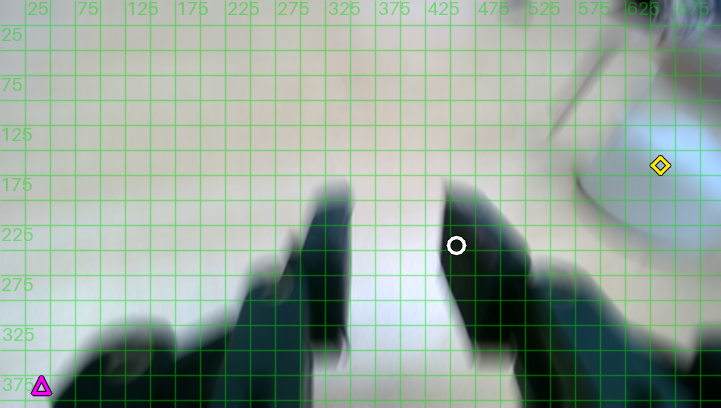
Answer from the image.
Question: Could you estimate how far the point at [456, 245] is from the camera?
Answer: Roughly 9.1 centimetres

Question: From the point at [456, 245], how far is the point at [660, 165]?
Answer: Roughly 15.8 centimetres

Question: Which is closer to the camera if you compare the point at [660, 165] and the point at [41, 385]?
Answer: The point at [41, 385]

